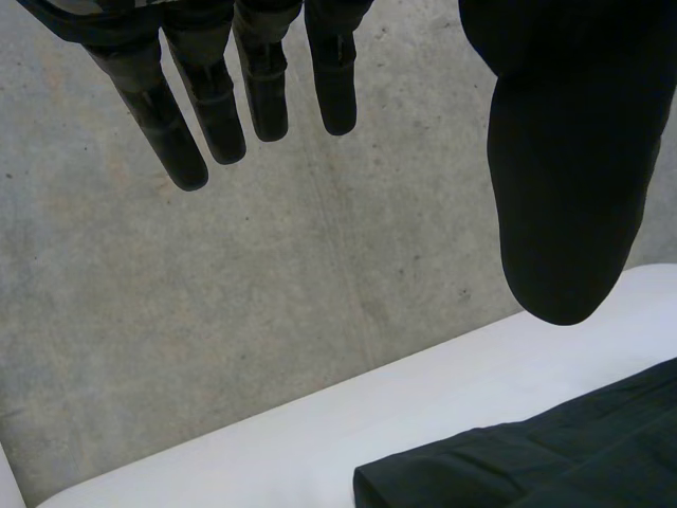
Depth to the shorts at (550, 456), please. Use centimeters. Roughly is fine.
35

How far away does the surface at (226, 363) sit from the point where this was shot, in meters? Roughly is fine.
0.68

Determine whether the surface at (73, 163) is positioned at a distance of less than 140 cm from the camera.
yes

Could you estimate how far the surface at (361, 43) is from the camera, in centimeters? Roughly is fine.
72

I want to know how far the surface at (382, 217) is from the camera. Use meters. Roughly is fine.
0.74

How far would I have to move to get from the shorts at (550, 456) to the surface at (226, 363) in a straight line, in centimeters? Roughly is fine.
49

